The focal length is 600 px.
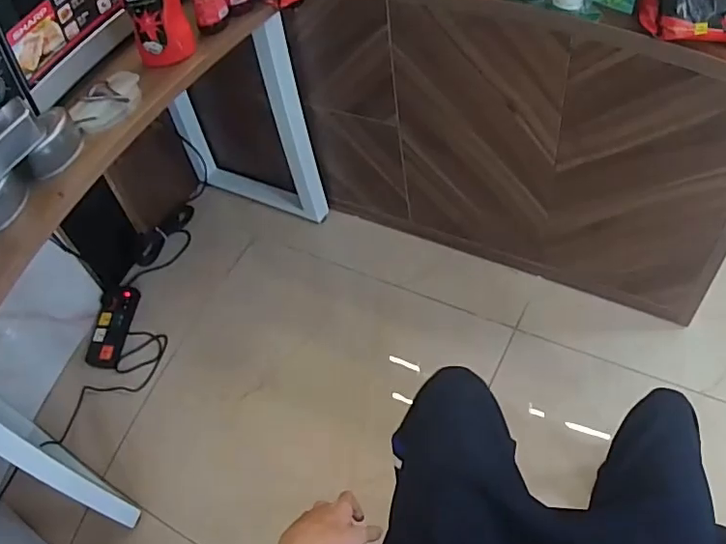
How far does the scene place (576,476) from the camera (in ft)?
3.633

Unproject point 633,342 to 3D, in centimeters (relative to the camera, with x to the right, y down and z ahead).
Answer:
(65.0, 17.0, 132.1)

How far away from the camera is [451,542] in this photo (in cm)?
58.1

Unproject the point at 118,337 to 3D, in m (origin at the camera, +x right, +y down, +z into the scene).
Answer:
(-0.710, 0.163, 1.579)

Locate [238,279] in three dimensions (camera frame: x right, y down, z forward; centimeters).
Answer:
(-35.2, 1.5, 164.4)

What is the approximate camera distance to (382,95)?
1.291m

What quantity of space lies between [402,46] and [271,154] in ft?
3.586

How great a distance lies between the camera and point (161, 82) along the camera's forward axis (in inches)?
36.96

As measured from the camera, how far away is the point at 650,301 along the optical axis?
4.258ft

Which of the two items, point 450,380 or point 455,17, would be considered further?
point 455,17

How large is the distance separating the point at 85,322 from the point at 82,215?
0.302m

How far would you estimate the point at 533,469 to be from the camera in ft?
3.683

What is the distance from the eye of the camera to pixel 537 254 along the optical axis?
1396 mm

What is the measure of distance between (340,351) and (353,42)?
71.3 centimetres

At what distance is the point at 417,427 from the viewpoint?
0.759 meters

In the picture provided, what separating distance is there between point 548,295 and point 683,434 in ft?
2.584

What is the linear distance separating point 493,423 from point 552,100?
63.2cm

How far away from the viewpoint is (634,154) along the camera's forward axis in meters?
1.026

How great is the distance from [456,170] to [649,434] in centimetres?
80.3
